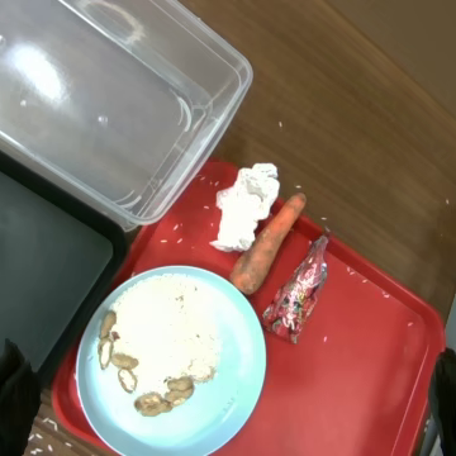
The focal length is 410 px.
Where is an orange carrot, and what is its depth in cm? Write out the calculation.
Pixel: (253, 264)
Edges: (239, 289), (291, 196)
Span in the image = √((291 - 239)² + (289 - 196)²) = 107 px
Actual span ≈ 12.0 cm
Depth = focal length × actual span / span in the image = 410 × 12.0 / 107 = 46.0 cm
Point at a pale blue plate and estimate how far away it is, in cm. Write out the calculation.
Pixel: (189, 431)
Edges: (77, 361), (265, 361)
Span in the image = 265 - 77 = 188 px
Actual span ≈ 18.3 cm
Depth = focal length × actual span / span in the image = 410 × 18.3 / 188 = 39.9 cm
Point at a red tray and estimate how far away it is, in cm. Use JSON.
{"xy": [341, 405], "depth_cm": 47.3}
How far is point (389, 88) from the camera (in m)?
0.581
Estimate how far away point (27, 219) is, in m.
0.381
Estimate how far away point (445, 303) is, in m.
0.559
